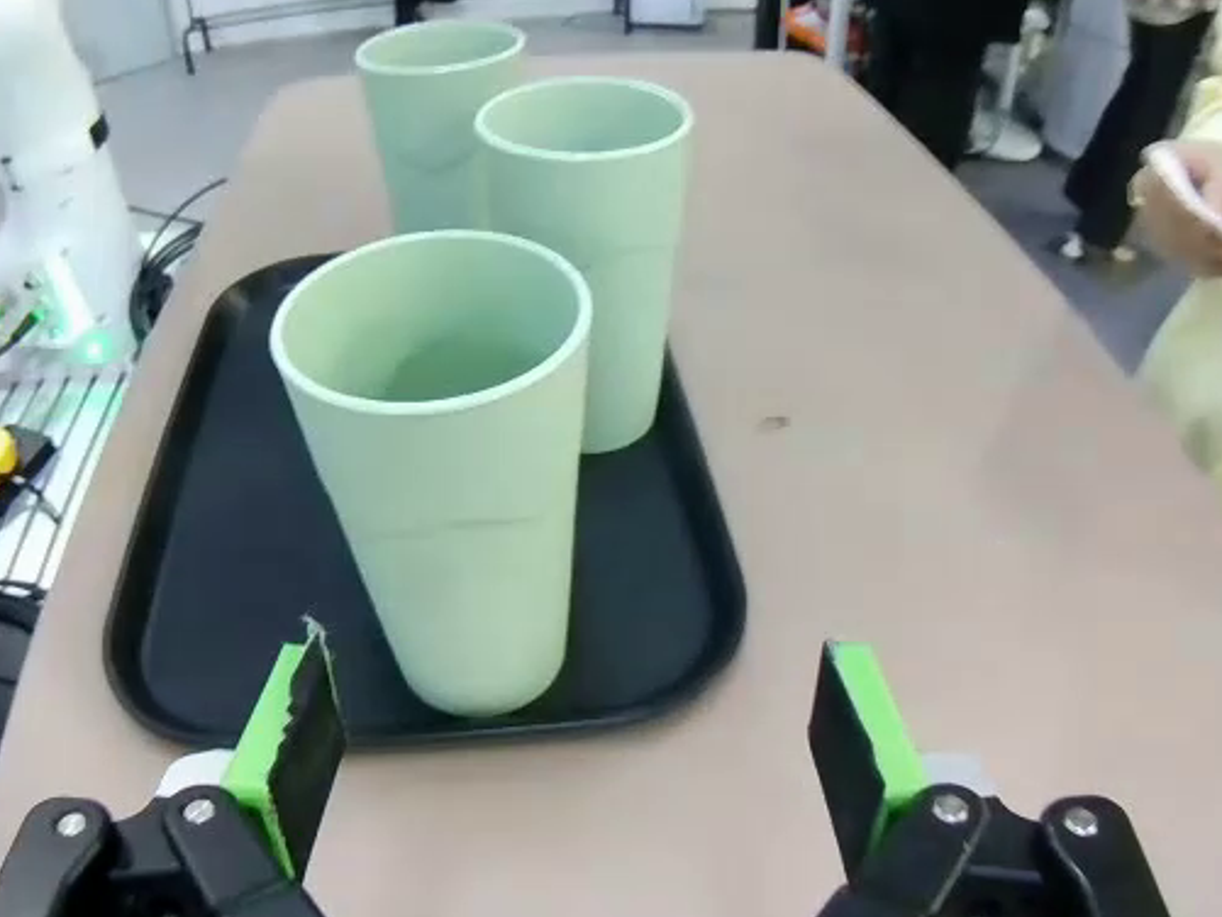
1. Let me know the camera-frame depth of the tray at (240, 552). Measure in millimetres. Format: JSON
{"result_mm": 378}
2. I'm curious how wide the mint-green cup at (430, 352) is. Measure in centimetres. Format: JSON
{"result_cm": 7.4}
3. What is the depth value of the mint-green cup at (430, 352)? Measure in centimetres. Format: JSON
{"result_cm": 28.8}
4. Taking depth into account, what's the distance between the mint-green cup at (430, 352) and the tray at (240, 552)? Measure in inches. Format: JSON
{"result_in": 6.2}
